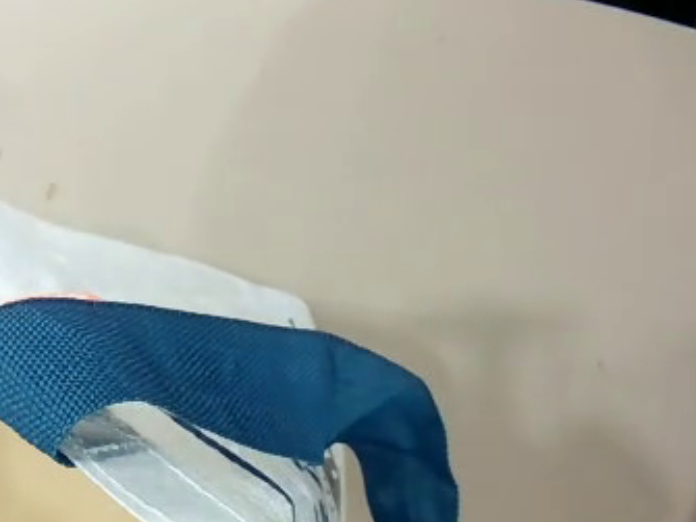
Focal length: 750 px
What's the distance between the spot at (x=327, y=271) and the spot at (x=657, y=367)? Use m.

About 0.169 m.

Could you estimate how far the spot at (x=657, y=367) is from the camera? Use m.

About 0.330 m.

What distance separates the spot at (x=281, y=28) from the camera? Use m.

About 0.422 m.

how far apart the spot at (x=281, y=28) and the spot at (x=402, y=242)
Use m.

About 0.147 m.

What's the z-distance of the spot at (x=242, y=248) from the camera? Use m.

About 0.394 m.

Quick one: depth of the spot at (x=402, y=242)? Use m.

About 0.378 m.

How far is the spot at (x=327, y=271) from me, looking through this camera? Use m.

About 0.382 m.

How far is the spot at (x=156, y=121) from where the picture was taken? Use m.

About 0.425 m.

